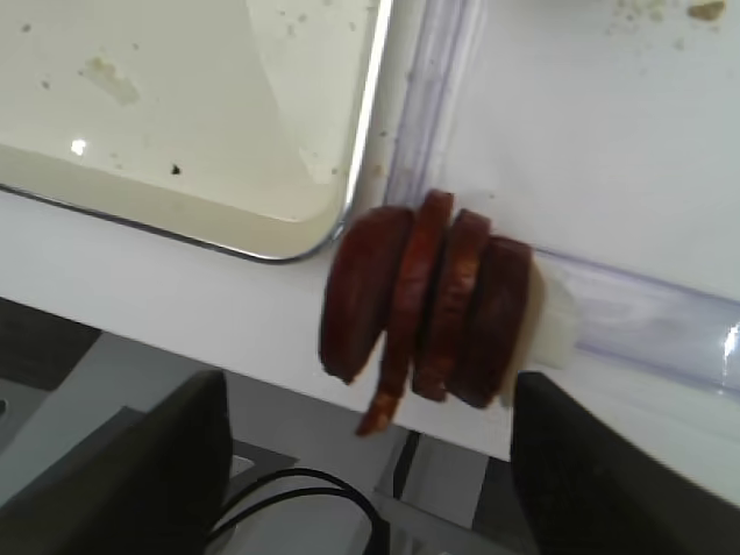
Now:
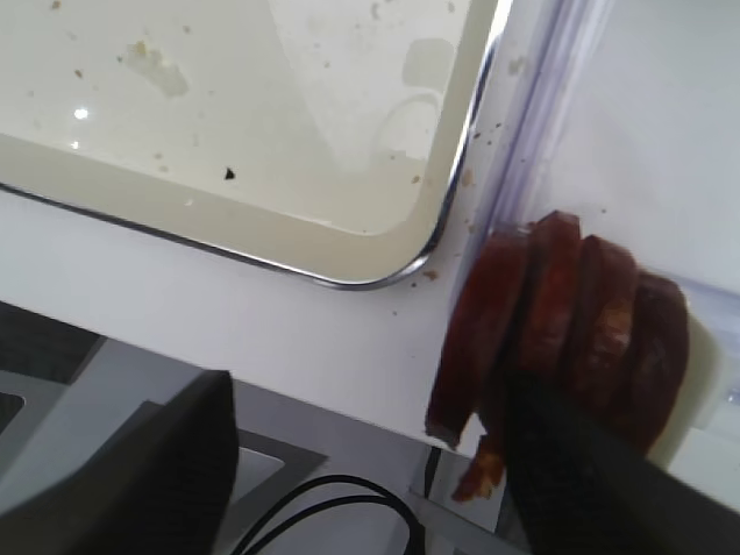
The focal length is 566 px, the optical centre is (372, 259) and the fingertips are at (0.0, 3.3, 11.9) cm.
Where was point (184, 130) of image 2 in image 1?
[136, 132]
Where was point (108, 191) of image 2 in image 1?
[69, 184]
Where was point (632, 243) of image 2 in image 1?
[515, 224]
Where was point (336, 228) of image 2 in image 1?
[269, 216]
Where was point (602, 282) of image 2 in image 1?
[459, 240]
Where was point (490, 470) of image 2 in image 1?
[385, 408]
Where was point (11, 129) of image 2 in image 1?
out of view
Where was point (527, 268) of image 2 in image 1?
[404, 232]
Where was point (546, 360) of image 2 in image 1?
[410, 300]
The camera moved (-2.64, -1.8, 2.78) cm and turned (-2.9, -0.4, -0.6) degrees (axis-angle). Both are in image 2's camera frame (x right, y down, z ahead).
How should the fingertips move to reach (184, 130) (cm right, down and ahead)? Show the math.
Same point in image 1: (136, 132)
Lens distortion: small
Corrected for the turn = (136, 132) rotated by (2.9, 0.4, 0.6) degrees = (139, 99)
Parallax in x = 139 - 184 = -45 px
Pixels from centre = 139 - 372 = -233 px
Depth = (focal length · move right - pixels from centre · move ahead) / parallax = (566 · (-2.64) - (-233) · 2.78) / (-45) = (-1494.24 - (-647.74)) / (-45) = -846.5 / (-45) = 18.8 cm
Right of the camera = (x - centre x) · depth / focal length = (184 - 372) · 18.8 / 566 = -6.2 cm
Down from the camera = (y - centre y) · depth / focal length = (130 - 259) · 18.8 / 566 = -4.3 cm
Offset = (right, down, depth) - fingertips = (-6.2, -4.3, 18.8) - (0.0, 3.3, 11.9) = (-6.2, -7.6, 6.9) cm
Between the fingers? no
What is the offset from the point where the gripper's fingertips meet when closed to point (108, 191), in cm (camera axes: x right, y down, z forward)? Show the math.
Same point in image 1: (69, 184)
Lens distortion: small
Corrected for the turn = (69, 184) rotated by (2.9, 0.4, 0.6) degrees = (73, 152)
Parallax in y = 152 - 191 = -39 px
Pixels from centre = 152 - 259 = -107 px
Depth = (focal length · move down - pixels from centre · move ahead) / parallax = (566 · (-1.8) - (-107) · 2.78) / (-39) = (-1018.8 - (-297.46)) / (-39) = -721.34 / (-39) = 18.5 cm
Right of the camera = (x - centre x) · depth / focal length = (108 - 372) · 18.5 / 566 = -8.6 cm
Down from the camera = (y - centre y) · depth / focal length = (191 - 259) · 18.5 / 566 = -2.2 cm
Offset = (right, down, depth) - fingertips = (-8.6, -2.2, 18.5) - (0.0, 3.3, 11.9) = (-8.6, -5.5, 6.6) cm
Between the fingers? no
